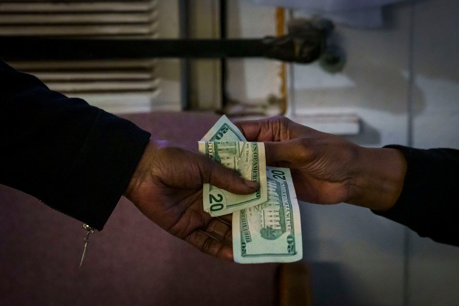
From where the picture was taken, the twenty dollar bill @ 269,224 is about 24.9 inches away.
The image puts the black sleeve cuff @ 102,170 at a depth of 23.5 inches.
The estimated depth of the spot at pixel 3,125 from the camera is 22.8 inches.
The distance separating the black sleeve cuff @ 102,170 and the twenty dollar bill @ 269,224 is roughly 7.4 inches.
